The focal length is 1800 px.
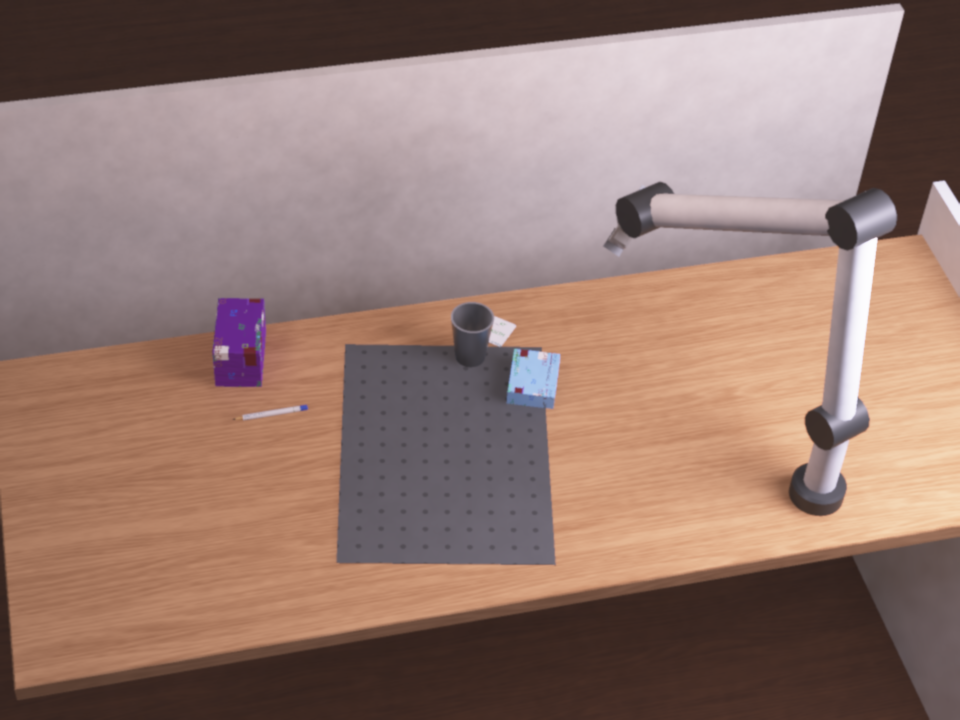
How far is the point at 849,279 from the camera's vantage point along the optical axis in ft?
7.54

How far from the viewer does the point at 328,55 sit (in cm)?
450.2

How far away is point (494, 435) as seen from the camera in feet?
8.69

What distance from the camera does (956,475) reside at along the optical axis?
8.649ft

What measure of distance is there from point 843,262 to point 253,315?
898 mm

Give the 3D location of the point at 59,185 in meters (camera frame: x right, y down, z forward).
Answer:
(-0.662, -0.275, 2.832)

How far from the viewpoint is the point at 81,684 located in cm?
234.3

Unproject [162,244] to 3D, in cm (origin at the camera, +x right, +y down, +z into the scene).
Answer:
(-52.4, -19.1, 297.2)

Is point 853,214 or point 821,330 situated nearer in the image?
point 853,214

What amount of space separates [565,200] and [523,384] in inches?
21.38

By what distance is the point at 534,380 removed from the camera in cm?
268.9

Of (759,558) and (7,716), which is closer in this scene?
(759,558)

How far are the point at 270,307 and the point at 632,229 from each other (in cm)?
88.6

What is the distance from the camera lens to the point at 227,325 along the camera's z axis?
8.775 feet

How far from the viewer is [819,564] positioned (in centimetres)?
347.2

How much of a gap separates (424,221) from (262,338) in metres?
0.49

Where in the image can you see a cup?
(471, 332)

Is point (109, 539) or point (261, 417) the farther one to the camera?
point (261, 417)
